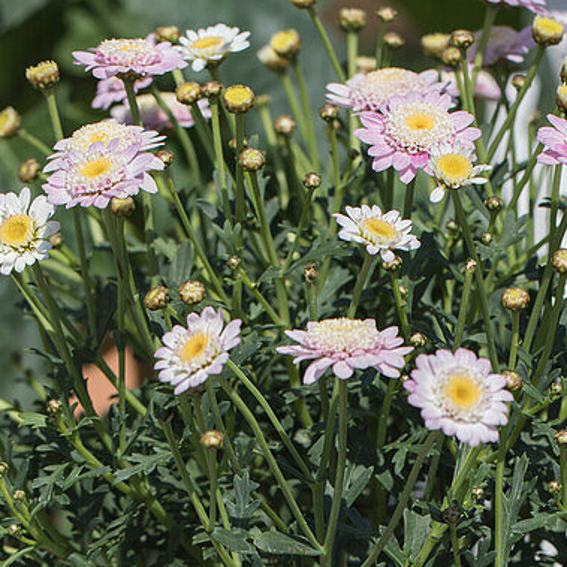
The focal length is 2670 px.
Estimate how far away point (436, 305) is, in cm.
73.7
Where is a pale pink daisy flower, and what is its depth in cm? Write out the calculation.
Pixel: (346, 347)
Edge pixels: (280, 347), (412, 350)
Apparent size = √((412 - 280)² + (350 - 347)²) = 132 px
Real size ≈ 3.2 cm
Depth = focal length × real size / apparent size = 2670 × 3.2 / 132 = 64.7 cm
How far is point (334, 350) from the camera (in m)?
0.641
